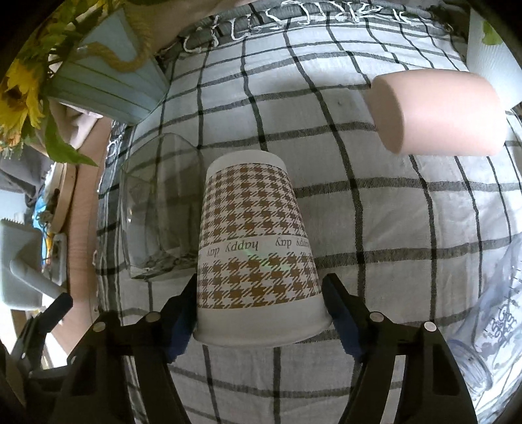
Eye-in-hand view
<question>What's the minimum gripper opening that fits around the white cup at pixel x=260, y=295?
1: 0.028 m
2: 0.096 m
3: 0.052 m</question>
<answer>3</answer>
<question>How far is the white cup at pixel x=260, y=295 from where the picture was taken?
1: 0.027 m
2: 0.072 m
3: 0.044 m</question>
<answer>2</answer>
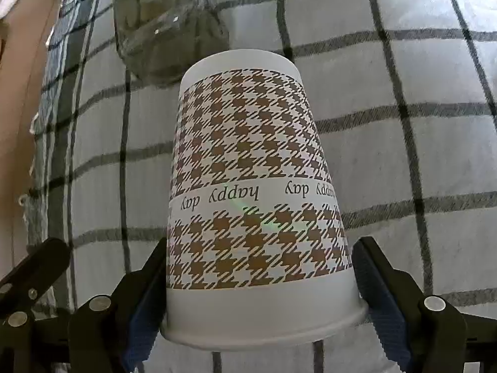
<question>How far is the white cup at pixel x=260, y=271 from where the picture was taken?
1: 0.101 m
2: 0.071 m</question>
<answer>2</answer>
